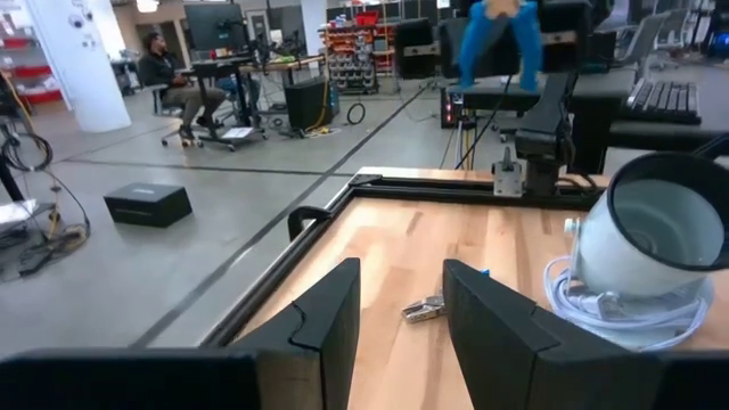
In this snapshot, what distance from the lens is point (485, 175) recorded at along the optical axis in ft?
2.618

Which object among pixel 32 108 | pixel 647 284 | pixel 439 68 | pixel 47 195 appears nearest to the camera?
pixel 647 284

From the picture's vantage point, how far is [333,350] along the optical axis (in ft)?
0.223

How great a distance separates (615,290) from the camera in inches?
14.80

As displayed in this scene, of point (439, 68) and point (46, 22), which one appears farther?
point (46, 22)

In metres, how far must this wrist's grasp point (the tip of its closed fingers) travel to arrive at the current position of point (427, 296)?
0.384

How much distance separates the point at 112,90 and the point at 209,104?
1818 mm

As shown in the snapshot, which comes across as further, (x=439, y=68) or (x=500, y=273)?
(x=500, y=273)

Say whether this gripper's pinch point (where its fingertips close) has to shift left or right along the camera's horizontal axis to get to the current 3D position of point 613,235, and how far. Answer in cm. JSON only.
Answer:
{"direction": "right", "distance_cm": 20.2}

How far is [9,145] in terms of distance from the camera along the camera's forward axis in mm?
2757

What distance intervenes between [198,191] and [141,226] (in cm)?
60.2

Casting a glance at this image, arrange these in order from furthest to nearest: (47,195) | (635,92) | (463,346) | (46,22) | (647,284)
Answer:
(46,22) → (47,195) → (635,92) → (647,284) → (463,346)

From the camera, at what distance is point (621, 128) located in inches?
34.25

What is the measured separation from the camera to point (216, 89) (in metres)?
4.020

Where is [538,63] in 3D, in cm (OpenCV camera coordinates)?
(13.6, -11.6, 29.2)

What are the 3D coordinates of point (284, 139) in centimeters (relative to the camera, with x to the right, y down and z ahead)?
(-101.8, -83.9, 449.1)

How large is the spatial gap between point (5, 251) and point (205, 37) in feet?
7.979

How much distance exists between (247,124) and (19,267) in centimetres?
274.8

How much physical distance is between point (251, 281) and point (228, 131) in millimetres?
2909

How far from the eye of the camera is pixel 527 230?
60.3 centimetres

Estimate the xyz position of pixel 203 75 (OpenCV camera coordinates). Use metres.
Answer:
(-1.670, -1.348, 3.723)

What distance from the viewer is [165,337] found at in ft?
5.362

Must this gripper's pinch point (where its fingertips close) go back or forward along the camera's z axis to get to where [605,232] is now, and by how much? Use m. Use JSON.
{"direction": "forward", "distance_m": 0.221}

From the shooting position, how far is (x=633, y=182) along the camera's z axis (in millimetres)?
358

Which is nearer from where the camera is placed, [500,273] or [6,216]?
[500,273]

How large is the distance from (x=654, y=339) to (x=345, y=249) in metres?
0.400

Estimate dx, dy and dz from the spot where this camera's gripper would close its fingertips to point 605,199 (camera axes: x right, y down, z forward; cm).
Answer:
(20.4, -2.7, 22.1)
